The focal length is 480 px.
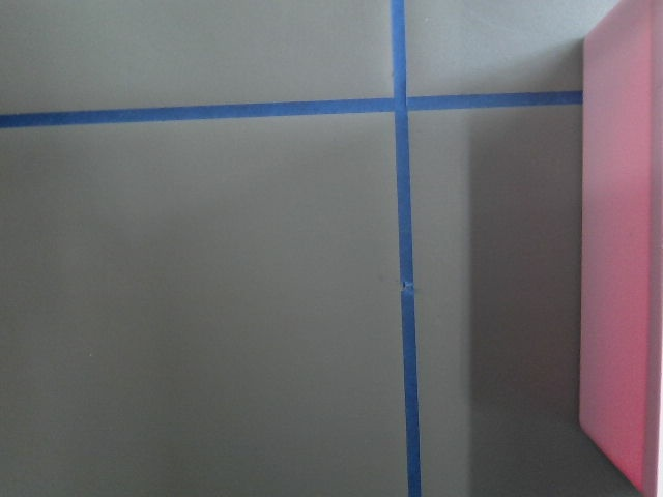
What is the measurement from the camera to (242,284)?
35.8cm

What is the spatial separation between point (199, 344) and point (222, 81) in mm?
194

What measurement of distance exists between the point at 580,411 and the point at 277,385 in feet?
0.751

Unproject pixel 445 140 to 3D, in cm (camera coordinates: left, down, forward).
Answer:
(-8.4, -8.2, 35.4)

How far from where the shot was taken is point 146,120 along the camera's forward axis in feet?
1.150

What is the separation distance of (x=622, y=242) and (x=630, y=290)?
30mm

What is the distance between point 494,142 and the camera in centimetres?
35.5

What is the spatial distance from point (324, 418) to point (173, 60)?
0.287m

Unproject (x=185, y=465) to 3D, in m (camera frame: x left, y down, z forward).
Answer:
(0.110, 0.161, 0.363)

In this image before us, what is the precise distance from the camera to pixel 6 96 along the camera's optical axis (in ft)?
1.141

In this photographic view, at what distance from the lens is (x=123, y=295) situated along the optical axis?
35.7 centimetres

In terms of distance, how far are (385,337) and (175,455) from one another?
18.1cm

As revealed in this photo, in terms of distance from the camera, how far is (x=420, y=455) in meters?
0.365

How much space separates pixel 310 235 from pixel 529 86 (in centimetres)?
19.5

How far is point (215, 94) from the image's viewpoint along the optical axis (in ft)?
1.150

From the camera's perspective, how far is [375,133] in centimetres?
35.3

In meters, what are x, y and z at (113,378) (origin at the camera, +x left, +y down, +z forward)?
(0.163, 0.095, 0.360)

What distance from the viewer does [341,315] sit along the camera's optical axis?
36.0 centimetres
